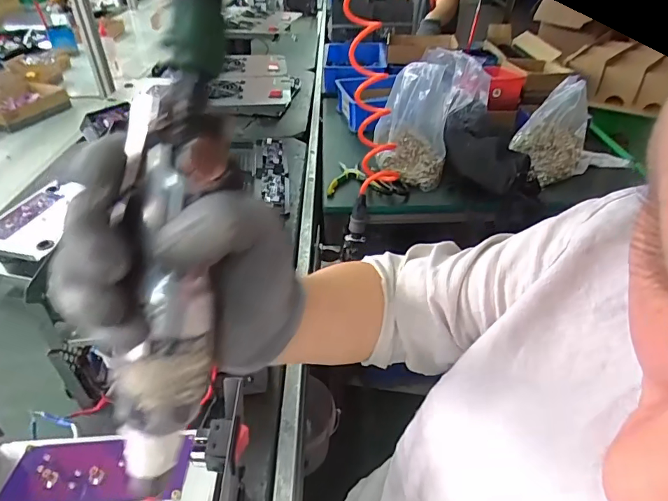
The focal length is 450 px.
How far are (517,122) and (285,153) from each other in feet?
2.076

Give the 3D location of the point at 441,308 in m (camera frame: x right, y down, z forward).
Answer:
(0.080, 0.043, 0.337)

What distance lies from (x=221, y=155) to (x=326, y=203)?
2.385ft

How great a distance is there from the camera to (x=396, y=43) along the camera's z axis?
4.330ft

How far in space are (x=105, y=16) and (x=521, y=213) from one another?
2339 millimetres

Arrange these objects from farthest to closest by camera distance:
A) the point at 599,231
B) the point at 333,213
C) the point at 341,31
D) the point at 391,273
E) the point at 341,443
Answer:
the point at 341,31 → the point at 341,443 → the point at 333,213 → the point at 391,273 → the point at 599,231

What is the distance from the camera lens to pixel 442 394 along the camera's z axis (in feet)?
1.088

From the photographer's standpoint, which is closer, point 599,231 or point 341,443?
point 599,231

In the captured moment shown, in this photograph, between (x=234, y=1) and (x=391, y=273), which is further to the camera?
(x=234, y=1)

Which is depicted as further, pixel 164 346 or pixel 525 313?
pixel 525 313

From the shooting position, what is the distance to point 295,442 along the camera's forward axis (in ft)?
1.614

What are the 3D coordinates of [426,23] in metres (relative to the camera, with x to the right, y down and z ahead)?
(0.311, -0.767, 1.515)

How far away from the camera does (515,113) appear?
1.207m

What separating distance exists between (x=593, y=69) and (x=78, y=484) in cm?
154.3

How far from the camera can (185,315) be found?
0.194 metres

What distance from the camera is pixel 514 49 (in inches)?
65.99

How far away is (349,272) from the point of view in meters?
0.378

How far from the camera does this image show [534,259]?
298 mm

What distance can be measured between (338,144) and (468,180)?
1.194 feet

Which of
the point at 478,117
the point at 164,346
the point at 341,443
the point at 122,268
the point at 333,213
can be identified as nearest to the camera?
the point at 122,268

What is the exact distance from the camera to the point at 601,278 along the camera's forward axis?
25.8 cm

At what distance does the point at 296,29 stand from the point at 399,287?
189.4 cm

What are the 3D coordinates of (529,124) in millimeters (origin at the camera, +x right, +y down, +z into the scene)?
(434, -281, 998)
